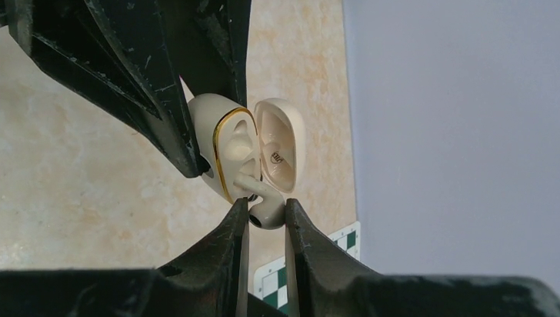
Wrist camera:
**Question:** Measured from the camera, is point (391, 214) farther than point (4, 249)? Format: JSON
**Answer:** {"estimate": true}

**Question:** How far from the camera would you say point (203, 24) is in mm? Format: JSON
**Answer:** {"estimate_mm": 129}

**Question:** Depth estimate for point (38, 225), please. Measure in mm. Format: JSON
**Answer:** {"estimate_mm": 329}

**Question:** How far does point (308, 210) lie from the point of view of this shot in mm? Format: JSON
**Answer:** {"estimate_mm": 645}

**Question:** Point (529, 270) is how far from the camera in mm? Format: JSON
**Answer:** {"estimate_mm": 587}

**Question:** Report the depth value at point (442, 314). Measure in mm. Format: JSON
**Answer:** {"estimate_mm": 31}

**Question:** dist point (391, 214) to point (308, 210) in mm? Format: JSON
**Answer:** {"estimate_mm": 220}

